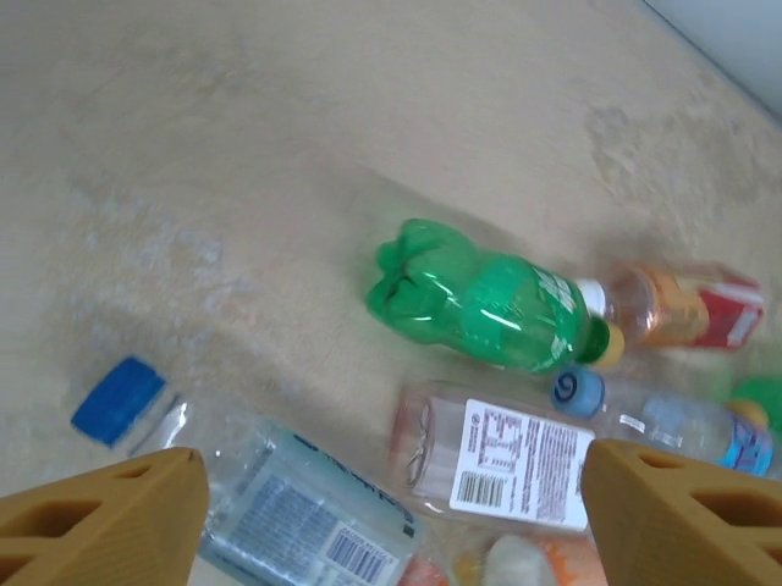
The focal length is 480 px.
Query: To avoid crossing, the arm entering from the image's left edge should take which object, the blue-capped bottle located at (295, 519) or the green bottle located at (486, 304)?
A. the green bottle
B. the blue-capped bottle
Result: B. the blue-capped bottle
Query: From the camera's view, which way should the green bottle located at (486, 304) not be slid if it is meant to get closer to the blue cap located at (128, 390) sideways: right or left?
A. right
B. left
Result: A. right
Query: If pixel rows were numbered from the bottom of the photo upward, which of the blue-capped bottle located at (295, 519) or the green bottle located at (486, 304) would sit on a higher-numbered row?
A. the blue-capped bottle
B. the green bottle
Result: B. the green bottle
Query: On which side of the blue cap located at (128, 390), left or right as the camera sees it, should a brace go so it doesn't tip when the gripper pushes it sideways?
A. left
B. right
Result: A. left
